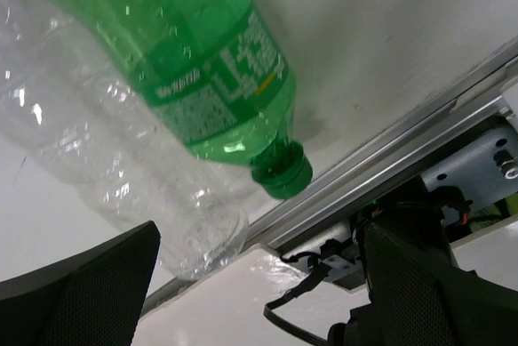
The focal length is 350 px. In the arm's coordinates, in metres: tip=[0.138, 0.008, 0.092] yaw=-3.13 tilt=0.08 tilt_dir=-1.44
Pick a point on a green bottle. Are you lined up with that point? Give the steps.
Green bottle: pixel (185, 36)
Where the gripper would land: (264, 165)
Gap right in the image ≈ -0.025 m
Gap up in the image ≈ 0.070 m
Image right, in the arm's axes = (cos(yaw), sin(yaw)) = (cos(-3.13), sin(-3.13)) = (-1.000, -0.012)
Image up, in the arm's axes = (-sin(yaw), cos(yaw)) = (0.012, -1.000)
Move = gap right × image right + gap up × image up = -0.025 × (-1.000, -0.012) + 0.070 × (0.012, -1.000) = (0.026, -0.070) m
New position = tip + move = (0.138, 0.008) + (0.026, -0.070) = (0.164, -0.062) m
Length of the move = √(0.026² + (-0.070)²) = 0.075 m
Lined up (within 0.02 m)? 0.075 ≥ 0.02, so no
